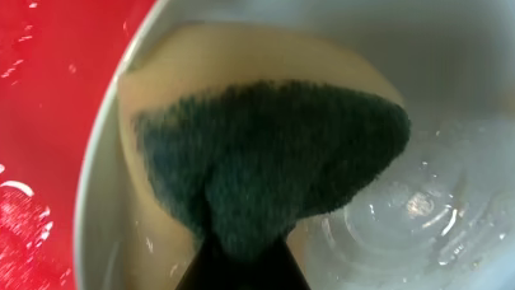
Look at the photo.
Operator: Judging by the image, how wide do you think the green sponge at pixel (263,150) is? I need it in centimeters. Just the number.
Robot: 3.2
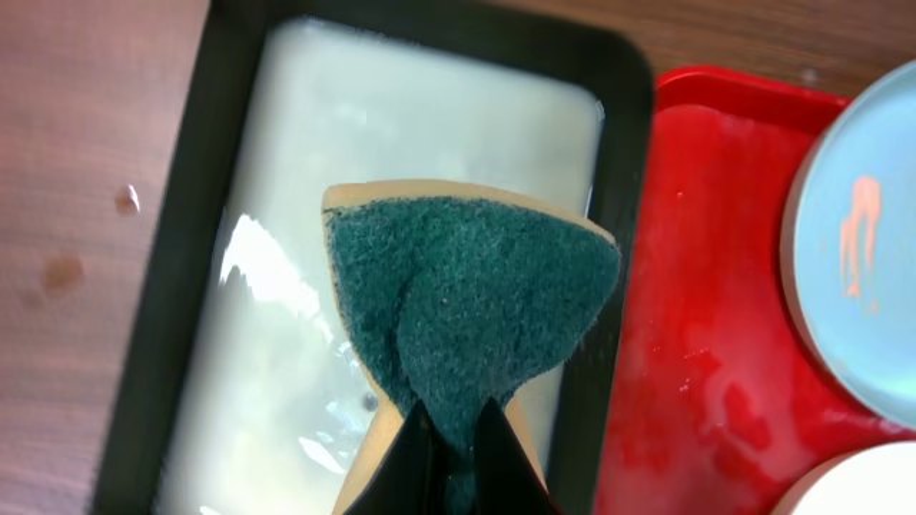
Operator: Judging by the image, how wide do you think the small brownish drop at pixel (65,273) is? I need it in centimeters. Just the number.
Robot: 1.7
